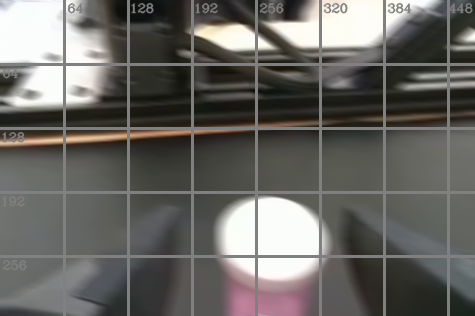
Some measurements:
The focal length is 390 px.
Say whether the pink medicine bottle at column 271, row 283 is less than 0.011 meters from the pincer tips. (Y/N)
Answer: N.
